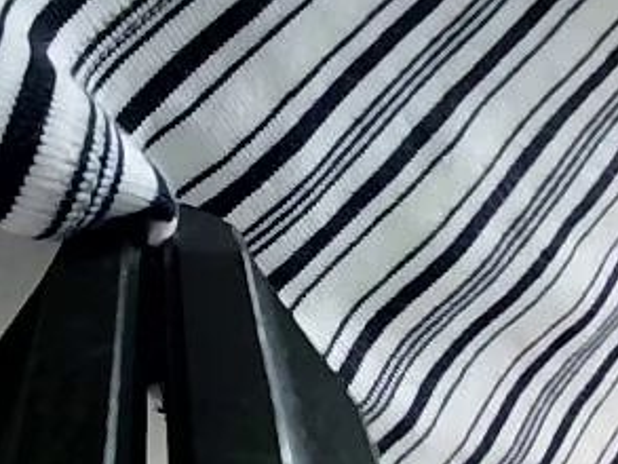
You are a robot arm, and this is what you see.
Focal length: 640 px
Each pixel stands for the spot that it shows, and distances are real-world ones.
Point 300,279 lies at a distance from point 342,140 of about 2.4 cm.
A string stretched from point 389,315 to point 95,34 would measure 6.9 cm.
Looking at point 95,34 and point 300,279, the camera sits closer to point 95,34.
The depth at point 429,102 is 11.2 cm.
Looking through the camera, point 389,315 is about 11.8 cm away.
